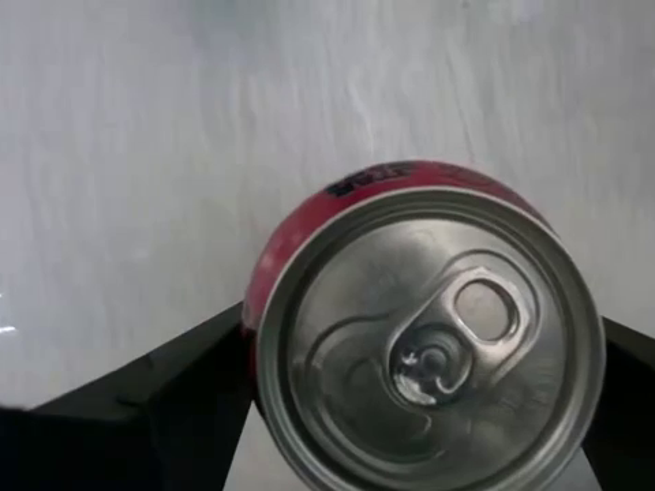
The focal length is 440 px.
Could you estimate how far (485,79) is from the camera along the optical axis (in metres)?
0.180

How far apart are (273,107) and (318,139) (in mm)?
23

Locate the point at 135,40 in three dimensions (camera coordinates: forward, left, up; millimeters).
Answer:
(191, 79, 86)

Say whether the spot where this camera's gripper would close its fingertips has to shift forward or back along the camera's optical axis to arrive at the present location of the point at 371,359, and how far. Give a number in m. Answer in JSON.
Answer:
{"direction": "back", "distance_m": 0.036}

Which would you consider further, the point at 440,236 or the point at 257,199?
the point at 257,199

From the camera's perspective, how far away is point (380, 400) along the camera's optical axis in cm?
7.2

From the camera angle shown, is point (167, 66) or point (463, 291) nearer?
point (463, 291)

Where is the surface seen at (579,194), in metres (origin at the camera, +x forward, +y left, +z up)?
(0.178, -0.107, 0.022)

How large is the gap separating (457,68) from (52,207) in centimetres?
18.0

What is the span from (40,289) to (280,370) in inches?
6.55

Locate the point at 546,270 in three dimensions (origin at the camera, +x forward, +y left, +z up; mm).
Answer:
(70, -36, -4)

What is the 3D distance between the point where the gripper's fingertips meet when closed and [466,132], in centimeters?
10.6

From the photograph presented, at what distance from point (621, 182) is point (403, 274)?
6.20 inches

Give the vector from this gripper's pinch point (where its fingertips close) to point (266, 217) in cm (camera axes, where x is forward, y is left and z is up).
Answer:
(8.1, 4.5, 3.1)

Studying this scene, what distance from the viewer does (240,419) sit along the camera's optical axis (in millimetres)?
92

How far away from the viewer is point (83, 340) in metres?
0.196

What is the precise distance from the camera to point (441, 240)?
0.070 meters

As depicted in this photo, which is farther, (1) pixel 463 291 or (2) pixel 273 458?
(2) pixel 273 458

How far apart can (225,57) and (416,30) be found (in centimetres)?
8.1

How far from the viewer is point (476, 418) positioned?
7.1 centimetres

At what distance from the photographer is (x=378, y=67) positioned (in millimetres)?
184

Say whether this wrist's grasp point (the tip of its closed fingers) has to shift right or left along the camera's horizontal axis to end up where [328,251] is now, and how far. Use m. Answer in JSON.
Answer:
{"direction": "left", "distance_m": 0.020}

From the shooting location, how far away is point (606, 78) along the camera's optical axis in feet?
0.579

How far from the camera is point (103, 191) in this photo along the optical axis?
0.194 metres
